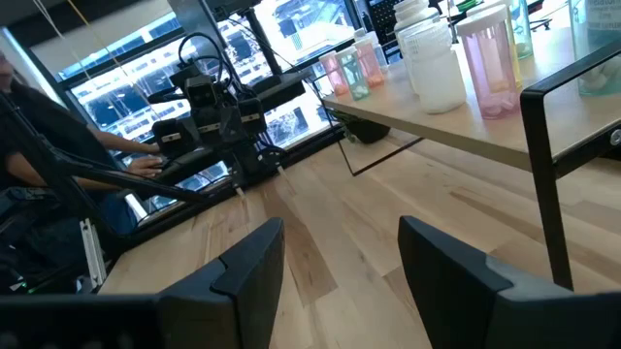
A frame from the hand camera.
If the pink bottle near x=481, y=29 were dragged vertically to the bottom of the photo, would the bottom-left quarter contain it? no
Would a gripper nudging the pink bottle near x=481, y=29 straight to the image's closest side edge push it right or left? right
